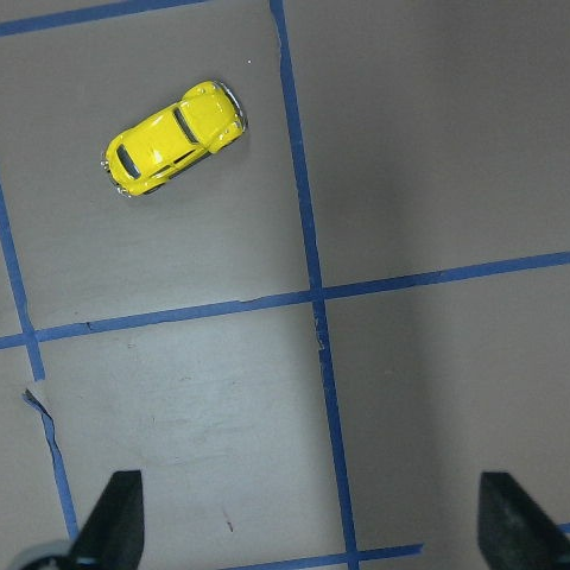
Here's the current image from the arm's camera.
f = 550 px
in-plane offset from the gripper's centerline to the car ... Left by 0.078 metres, then up by 0.136 metres.
